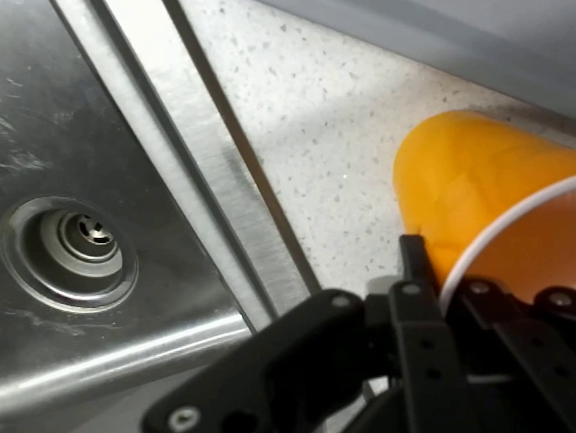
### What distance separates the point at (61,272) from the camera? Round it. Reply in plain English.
The point at (61,272) lies at roughly 48 cm from the camera.

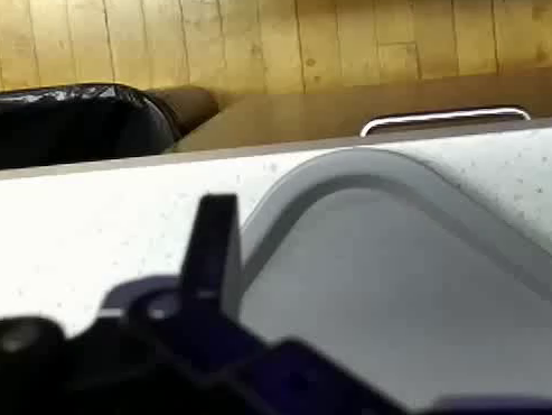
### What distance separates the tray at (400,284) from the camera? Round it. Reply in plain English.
The tray at (400,284) lies at roughly 39 cm from the camera.

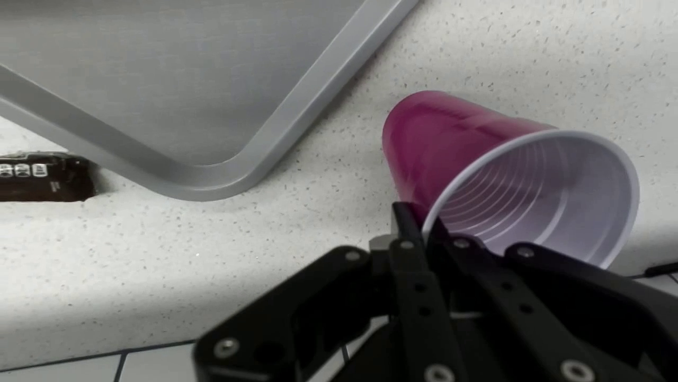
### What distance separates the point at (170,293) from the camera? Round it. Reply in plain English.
The point at (170,293) lies at roughly 34 cm from the camera.

